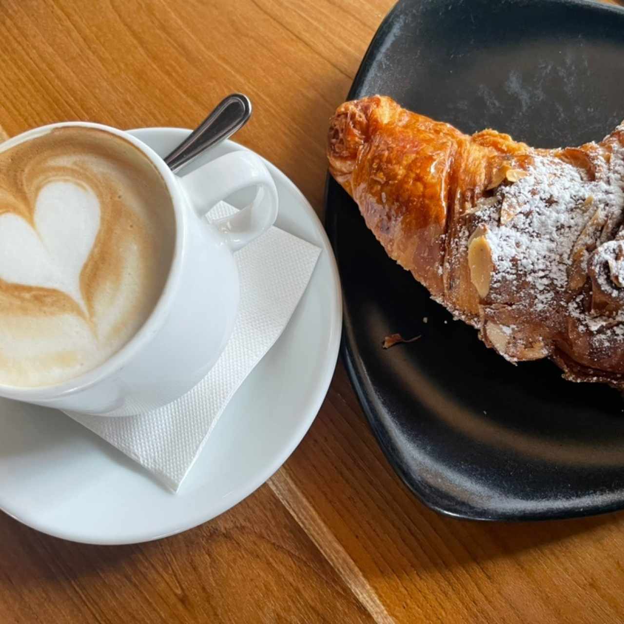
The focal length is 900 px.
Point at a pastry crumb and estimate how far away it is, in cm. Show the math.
Location: (397, 340)
Opposite edges: (383, 342), (420, 336)
Span in pixels = √((420 - 383)² + (342 - 336)²) = 37 px
True span ≈ 1.5 cm
Distance from the camera = focal length × true span / span in pixels = 900 × 1.5 / 37 = 36.5 cm
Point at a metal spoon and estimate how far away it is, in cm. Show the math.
Location: (212, 129)
Opposite edges: (169, 166), (249, 99)
Span in pixels = √((249 - 169)² + (166 - 99)²) = 104 px
True span ≈ 4.1 cm
Distance from the camera = focal length × true span / span in pixels = 900 × 4.1 / 104 = 35.5 cm
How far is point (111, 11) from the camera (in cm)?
40.1
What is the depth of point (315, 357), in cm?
32.9
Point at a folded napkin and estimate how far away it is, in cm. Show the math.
Location: (243, 351)
Opposite edges: (144, 463), (303, 242)
Span in pixels = √((303 - 144)² + (463 - 242)²) = 272 px
True span ≈ 10.0 cm
Distance from the camera = focal length × true span / span in pixels = 900 × 10.0 / 272 = 33.1 cm
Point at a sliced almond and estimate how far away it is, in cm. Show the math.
Location: (480, 263)
Opposite edges: (477, 228), (483, 298)
Span in pixels = √((483 - 477)² + (298 - 228)²) = 70 px
True span ≈ 2.5 cm
Distance from the camera = focal length × true span / span in pixels = 900 × 2.5 / 70 = 32.1 cm
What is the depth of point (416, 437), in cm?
34.1
